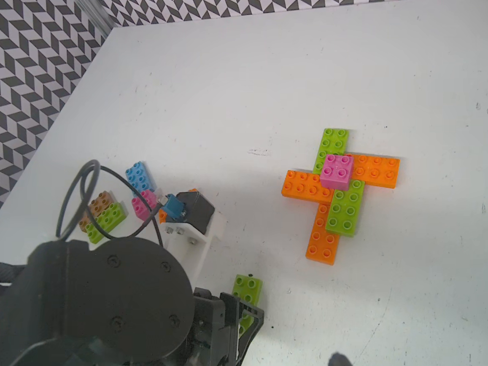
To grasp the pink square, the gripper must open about 3.2 cm.
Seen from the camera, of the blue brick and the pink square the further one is the blue brick.
